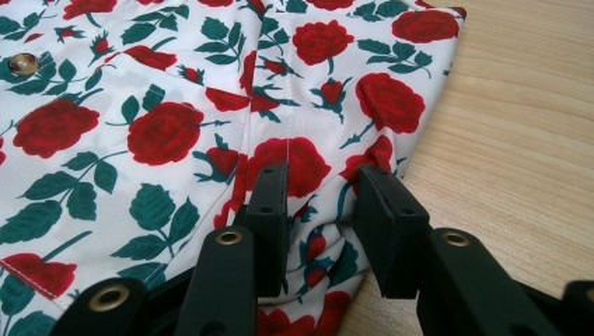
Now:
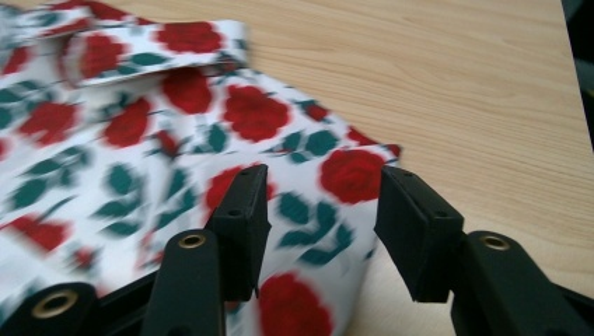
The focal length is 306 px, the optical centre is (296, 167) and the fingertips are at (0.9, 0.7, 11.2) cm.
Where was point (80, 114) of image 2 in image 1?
out of view
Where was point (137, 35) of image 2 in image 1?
out of view
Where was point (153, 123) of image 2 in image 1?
out of view
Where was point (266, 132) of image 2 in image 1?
[341, 3]
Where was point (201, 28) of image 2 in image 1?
out of view
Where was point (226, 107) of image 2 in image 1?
out of view
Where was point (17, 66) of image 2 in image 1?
out of view
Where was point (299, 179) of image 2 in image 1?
[373, 32]
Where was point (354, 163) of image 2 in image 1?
[424, 19]
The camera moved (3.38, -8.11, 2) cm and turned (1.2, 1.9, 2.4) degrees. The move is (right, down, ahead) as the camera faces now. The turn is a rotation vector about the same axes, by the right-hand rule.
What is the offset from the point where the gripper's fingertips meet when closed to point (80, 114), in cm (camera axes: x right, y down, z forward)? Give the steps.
Match in image 1: out of view, so can't triangulate
Depth: about 17.7 cm
Right of the camera = (x - centre x) * depth / focal length = (80 - 296) * 17.7 / 306 = -12.5 cm
Down from the camera = (y - centre y) * depth / focal length = (114 - 167) * 17.7 / 306 = -3.1 cm
Offset = (right, down, depth) - fingertips = (-12.5, -3.1, 17.7) - (0.9, 0.7, 11.2) = (-13.4, -3.8, 6.5) cm
Would closing now pinch that exact spot? no
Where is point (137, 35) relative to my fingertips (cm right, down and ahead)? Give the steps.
Match in image 1: out of view, so can't triangulate
Depth: about 20.1 cm
Right of the camera = (x - centre x) * depth / focal length = (137 - 296) * 20.1 / 306 = -10.4 cm
Down from the camera = (y - centre y) * depth / focal length = (35 - 167) * 20.1 / 306 = -8.7 cm
Offset = (right, down, depth) - fingertips = (-10.4, -8.7, 20.1) - (0.9, 0.7, 11.2) = (-11.3, -9.4, 8.9) cm
Would closing now pinch that exact spot? no
